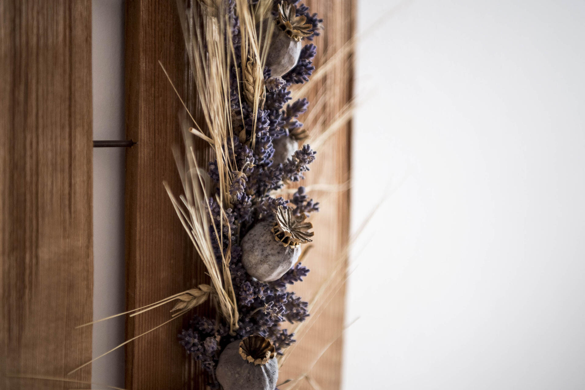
1. The poppy seed pod at column 274, row 245: how wide?
3.1 centimetres
2. The poppy seed pod at column 274, row 245, length end to end?
4.6 centimetres
3. What distance is the poppy seed pod at column 274, row 245 from the camera at?
26.4 centimetres
